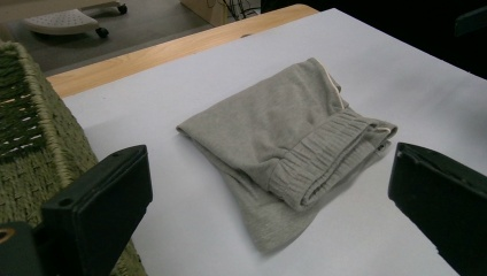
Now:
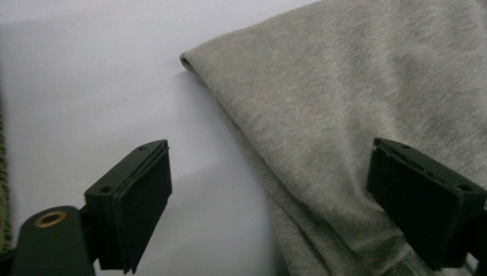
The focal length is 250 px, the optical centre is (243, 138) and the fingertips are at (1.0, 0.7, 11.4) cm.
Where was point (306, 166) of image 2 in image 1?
[233, 154]
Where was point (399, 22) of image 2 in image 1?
[268, 98]
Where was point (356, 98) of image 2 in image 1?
[254, 131]
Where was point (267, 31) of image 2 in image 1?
[212, 111]
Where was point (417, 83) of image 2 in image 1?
[274, 120]
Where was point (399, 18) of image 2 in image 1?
[268, 97]
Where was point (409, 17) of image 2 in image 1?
[271, 96]
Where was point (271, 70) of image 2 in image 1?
[216, 126]
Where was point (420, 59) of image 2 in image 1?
[275, 111]
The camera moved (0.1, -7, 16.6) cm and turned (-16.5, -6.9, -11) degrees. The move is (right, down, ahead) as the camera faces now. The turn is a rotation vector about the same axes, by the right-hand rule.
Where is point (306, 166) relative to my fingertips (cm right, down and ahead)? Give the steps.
In image 1: (233, 154)
Lens distortion: small
With the camera's turn undone = (233, 154) rotated by (16.5, 6.9, 11) degrees = (267, 82)
Disparity in y = 82 − 166 = -84 px
Pixels from centre = 82 − 138 = -56 px
Depth = (focal length × move down − pixels from centre × move ahead) / disparity = (250 × (-7) − (-56) × 16.6) / (-84) = (-1750 − (-929.6)) / (-84) = -820.4 / (-84) = 9.8 cm
Right of the camera = (x − centre x) × depth / focal length = (306 − 243) × 9.8 / 250 = 2.5 cm
Down from the camera = (y − centre y) × depth / focal length = (166 − 138) × 9.8 / 250 = 1.1 cm
From the fingertips = (right, down, depth) − fingertips = (2.5, 1.1, 9.8) − (1.0, 0.7, 11.4) = (1.5, 0.4, -1.6) cm
Between the fingers? yes
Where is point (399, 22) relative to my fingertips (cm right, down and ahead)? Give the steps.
In image 1: (268, 98)
Lens distortion: small
With the camera's turn undone = (268, 98) rotated by (16.5, 6.9, 11) degrees = (318, 26)
Disparity in x = 318 − 399 = -81 px
Pixels from centre = 318 − 243 = 75 px
Depth = (focal length × move right − pixels from centre × move ahead) / disparity = (250 × 0.1 − 75 × 16.6) / (-81) = (25 − 1245) / (-81) = -1220 / (-81) = 15.1 cm
Right of the camera = (x − centre x) × depth / focal length = (399 − 243) × 15.1 / 250 = 9.4 cm
Down from the camera = (y − centre y) × depth / focal length = (22 − 138) × 15.1 / 250 = -7.0 cm
From the fingertips = (right, down, depth) − fingertips = (9.4, -7.0, 15.1) − (1.0, 0.7, 11.4) = (8.4, -7.7, 3.7) cm
Between the fingers? no
